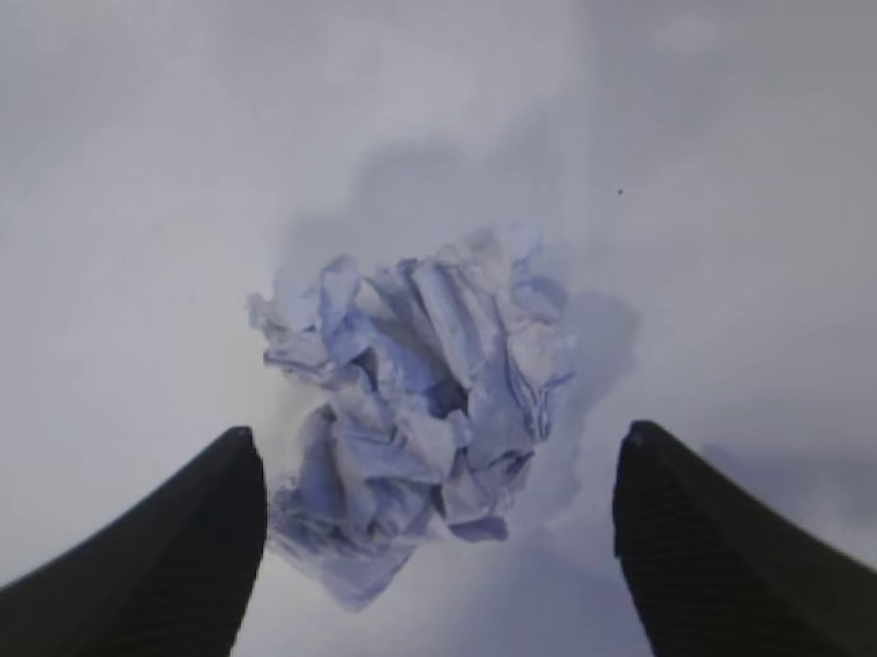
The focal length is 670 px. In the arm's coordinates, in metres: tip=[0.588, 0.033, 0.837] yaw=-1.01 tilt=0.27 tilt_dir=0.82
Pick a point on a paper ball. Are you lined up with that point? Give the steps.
Paper ball: at (418, 403)
Spot straight below the gripper: (433, 443)
Gap right in the image ≈ -0.003 m
Gap up in the image ≈ 0.007 m
Image right, in the arm's axes = (cos(yaw), sin(yaw)) = (cos(-1.01), sin(-1.01)) = (0.532, -0.847)
Image up, in the arm's axes = (-sin(yaw), cos(yaw)) = (0.847, 0.532)
Move = gap right × image right + gap up × image up = -0.003 × (0.532, -0.847) + 0.007 × (0.847, 0.532) = (0.004, 0.006) m
Target = tip + move = (0.588, 0.033) + (0.004, 0.006) = (0.592, 0.039) m
Length of the move = √(0.004² + 0.006²) = 0.007 m
Lined up (within 0.02 m)? 0.007 < 0.02, so yes
